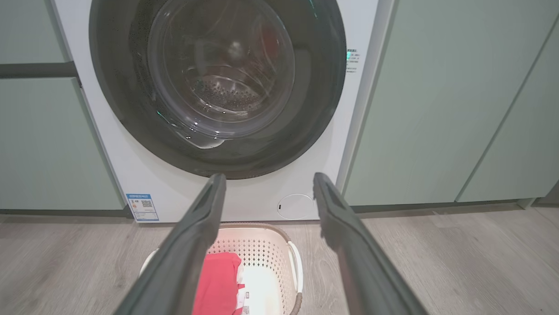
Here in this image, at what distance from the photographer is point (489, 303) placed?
564 millimetres

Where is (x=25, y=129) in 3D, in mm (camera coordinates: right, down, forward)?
(-599, -66, 495)

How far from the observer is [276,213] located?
2.350 feet

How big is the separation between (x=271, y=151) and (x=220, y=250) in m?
0.284

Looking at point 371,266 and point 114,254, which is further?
point 114,254

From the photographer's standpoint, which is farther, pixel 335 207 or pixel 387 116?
pixel 387 116

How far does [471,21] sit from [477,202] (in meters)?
0.671

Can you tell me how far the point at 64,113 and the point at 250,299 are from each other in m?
0.605

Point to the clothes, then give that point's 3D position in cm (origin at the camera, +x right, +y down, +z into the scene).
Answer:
(217, 289), at (-13.1, 27.8, 47.6)

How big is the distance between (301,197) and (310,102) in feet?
1.027

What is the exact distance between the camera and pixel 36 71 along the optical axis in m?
0.432

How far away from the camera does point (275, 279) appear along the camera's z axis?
1.883 feet

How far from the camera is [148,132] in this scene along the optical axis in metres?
0.492

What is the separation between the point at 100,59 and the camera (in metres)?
0.403

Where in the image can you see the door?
(217, 81)

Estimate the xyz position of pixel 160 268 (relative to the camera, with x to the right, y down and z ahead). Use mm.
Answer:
(-33, 31, 62)

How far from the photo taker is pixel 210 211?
0.085 m

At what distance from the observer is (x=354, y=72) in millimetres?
484

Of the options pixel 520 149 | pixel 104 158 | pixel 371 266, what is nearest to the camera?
pixel 371 266
